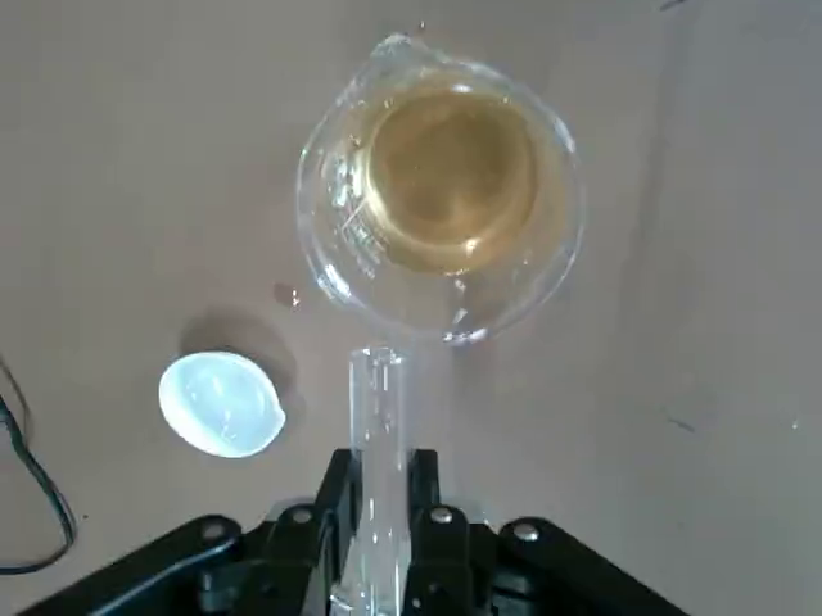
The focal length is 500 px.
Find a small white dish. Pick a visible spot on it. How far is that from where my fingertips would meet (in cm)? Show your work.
Where the fingertips would meet: pixel (386, 476), depth ~ 15.6 cm
Small white dish: pixel (218, 398), depth ~ 26.7 cm
Forward = object depth - fingertip depth = 26.7 - 15.6 = 11.1 cm
Right of the fingertips ~ -9.6 cm
Down from the fingertips ~ -0.6 cm
Total distance = sqrt(forward**2 + right**2 + down**2) = sqrt(11.1**2 + (-9.6)**2 + (-0.6)**2) = 14.7 cm
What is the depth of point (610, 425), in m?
0.279
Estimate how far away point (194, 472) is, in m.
0.320
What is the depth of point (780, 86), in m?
0.198
